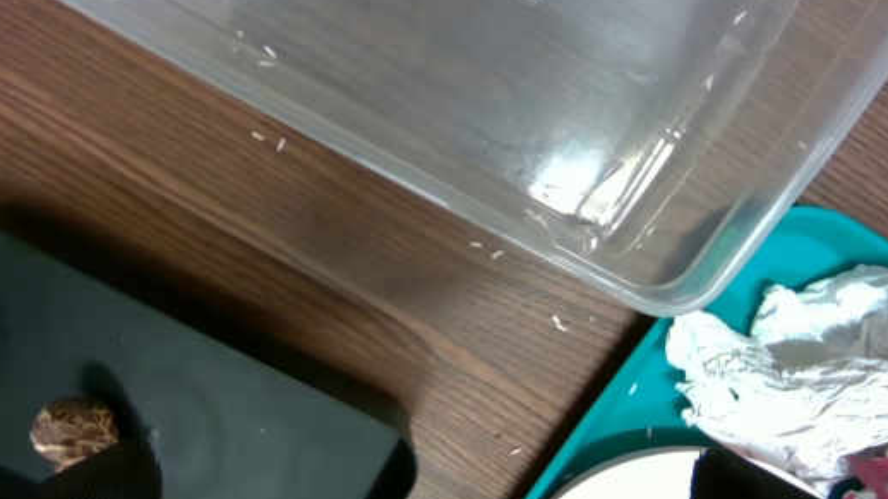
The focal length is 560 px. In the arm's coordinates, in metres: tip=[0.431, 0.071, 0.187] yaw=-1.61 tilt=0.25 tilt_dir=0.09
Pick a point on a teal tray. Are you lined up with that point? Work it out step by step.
Teal tray: at (820, 244)
Spot straight below the gripper: (435, 259)
Gap right in the picture ≈ 0.185 m
Gap up in the picture ≈ 0.013 m
Picture right, in the arm's axes = (cos(yaw), sin(yaw)) = (cos(-1.61), sin(-1.61)) = (-0.039, -0.999)
Picture up, in the arm's axes = (-sin(yaw), cos(yaw)) = (0.999, -0.039)
Move = gap right · picture right + gap up · picture up = 0.185 · (-0.039, -0.999) + 0.013 · (0.999, -0.039) = (0.006, -0.185) m
Goal = tip + move = (0.431, 0.071) + (0.006, -0.185) = (0.437, -0.114) m
Distance to move = √(0.006² + (-0.185)²) = 0.185 m
Lined up (within 0.02 m)? 0.185 ≥ 0.02, so no
